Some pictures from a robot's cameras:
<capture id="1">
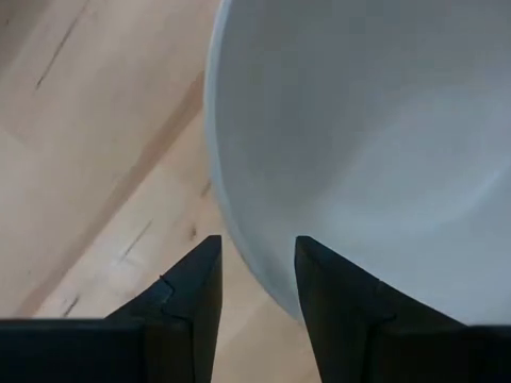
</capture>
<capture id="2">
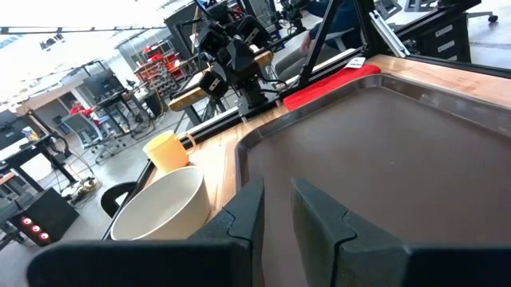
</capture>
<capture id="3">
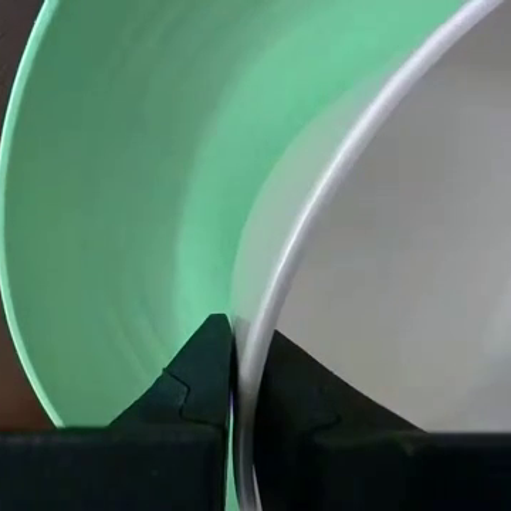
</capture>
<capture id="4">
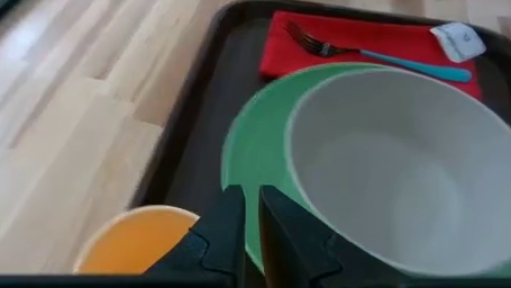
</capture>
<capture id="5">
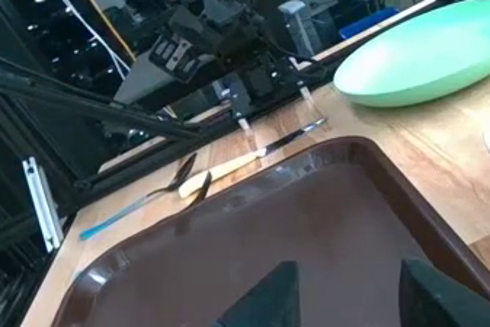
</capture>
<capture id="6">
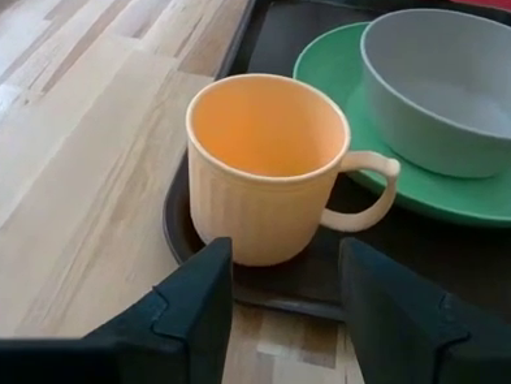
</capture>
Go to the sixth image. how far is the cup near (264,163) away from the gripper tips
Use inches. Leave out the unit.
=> 7.0
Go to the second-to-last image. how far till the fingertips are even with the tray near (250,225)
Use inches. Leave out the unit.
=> 13.6
